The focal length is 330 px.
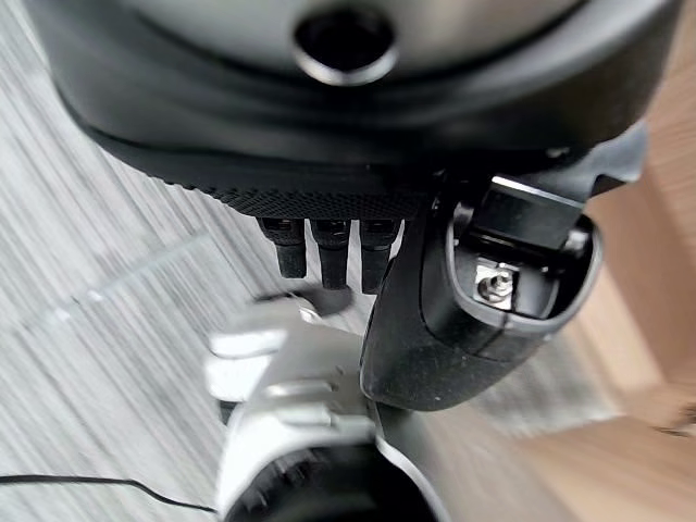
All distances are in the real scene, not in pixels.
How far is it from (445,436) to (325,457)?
1.63 inches

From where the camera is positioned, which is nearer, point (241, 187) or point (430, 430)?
point (241, 187)

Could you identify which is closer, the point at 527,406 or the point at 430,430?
the point at 430,430

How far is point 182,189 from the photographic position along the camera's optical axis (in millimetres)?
481

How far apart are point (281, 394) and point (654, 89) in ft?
0.490

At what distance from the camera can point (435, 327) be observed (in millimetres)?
65

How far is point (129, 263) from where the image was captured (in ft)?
1.538

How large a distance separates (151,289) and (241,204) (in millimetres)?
476

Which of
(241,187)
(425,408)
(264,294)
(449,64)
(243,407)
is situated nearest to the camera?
(449,64)

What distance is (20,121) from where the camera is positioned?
1.461 feet

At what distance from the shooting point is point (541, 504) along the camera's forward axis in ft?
0.451

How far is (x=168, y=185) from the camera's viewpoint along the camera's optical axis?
0.478m

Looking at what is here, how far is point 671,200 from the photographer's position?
536 millimetres

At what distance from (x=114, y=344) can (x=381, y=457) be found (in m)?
0.509

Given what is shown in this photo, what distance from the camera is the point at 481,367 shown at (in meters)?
0.068

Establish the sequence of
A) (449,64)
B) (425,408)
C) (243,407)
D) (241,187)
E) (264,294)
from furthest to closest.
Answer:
1. (264,294)
2. (243,407)
3. (425,408)
4. (241,187)
5. (449,64)

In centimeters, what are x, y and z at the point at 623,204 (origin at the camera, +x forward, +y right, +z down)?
(52.1, 40.7, -10.9)

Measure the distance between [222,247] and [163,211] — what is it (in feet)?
0.310

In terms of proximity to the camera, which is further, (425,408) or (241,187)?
(425,408)

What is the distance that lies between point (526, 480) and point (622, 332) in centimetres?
52.4

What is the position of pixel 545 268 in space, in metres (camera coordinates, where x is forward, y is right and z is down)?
(0.058, 0.032, -0.001)

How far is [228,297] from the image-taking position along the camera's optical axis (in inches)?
19.22

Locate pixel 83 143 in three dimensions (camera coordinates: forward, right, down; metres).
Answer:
(0.462, -0.394, -0.184)
